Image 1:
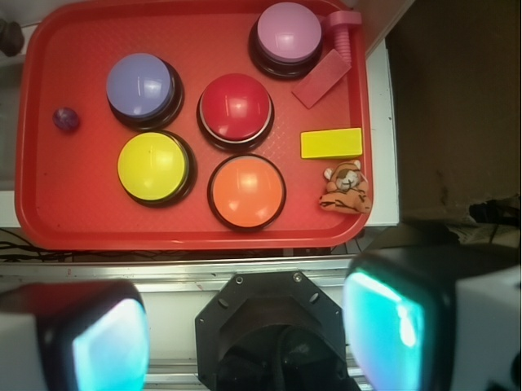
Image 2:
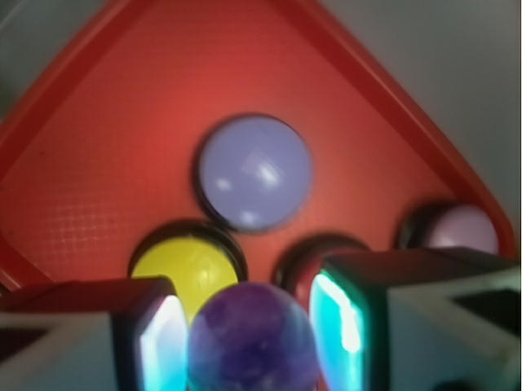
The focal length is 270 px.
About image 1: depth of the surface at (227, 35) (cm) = 31.6
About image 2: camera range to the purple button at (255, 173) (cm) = 16.4
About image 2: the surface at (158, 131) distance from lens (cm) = 18.7
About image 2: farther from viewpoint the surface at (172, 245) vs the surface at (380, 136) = surface at (380, 136)
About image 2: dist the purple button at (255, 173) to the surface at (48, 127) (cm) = 14.9
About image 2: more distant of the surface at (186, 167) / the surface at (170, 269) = surface at (186, 167)
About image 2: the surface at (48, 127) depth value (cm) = 17.9
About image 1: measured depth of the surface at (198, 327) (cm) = 27.7
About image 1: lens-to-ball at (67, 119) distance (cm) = 28.7
